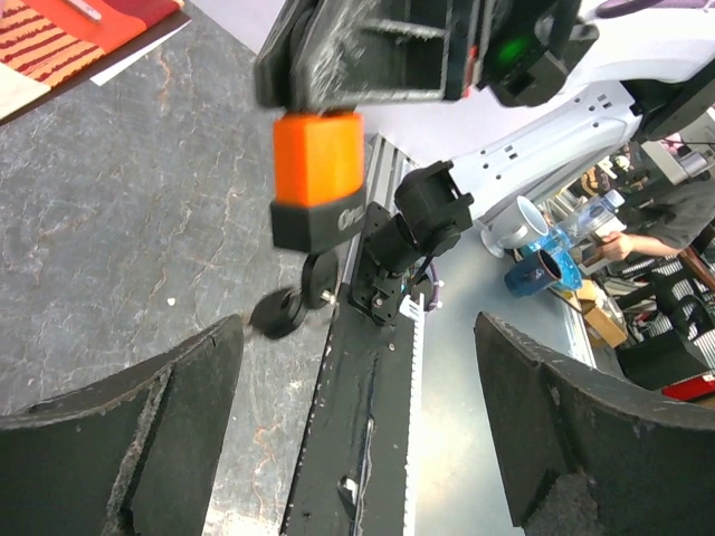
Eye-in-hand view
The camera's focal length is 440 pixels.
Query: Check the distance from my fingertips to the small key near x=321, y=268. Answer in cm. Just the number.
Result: 2.5
